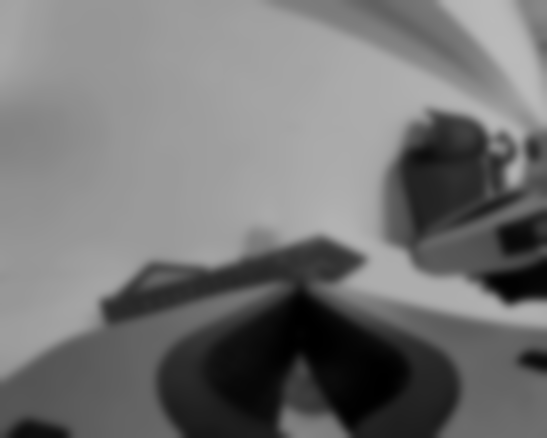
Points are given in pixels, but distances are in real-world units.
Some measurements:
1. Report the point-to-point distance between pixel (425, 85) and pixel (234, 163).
~81.2 centimetres
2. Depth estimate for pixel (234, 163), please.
~50.3 centimetres
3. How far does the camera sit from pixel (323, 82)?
~55.1 centimetres
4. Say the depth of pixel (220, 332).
~7.5 centimetres
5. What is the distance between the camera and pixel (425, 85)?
~74.8 centimetres
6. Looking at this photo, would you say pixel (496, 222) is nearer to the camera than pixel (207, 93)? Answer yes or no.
Yes
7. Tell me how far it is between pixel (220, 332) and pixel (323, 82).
~62.5 centimetres
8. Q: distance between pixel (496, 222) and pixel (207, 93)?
~49.7 centimetres
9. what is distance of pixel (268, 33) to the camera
~46.1 centimetres
